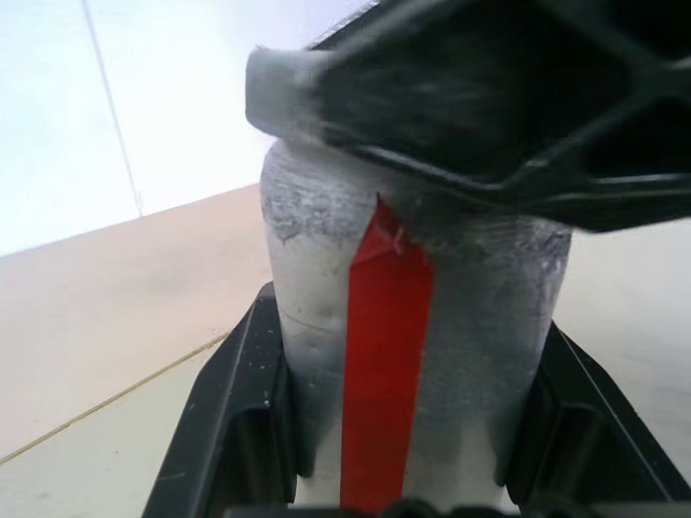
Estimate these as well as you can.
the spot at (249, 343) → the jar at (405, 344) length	27 mm
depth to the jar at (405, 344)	55 mm
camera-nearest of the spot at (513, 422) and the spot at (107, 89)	The spot at (513, 422)
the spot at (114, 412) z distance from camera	216 mm
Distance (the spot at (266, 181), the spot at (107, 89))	571 mm
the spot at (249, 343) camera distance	68 mm
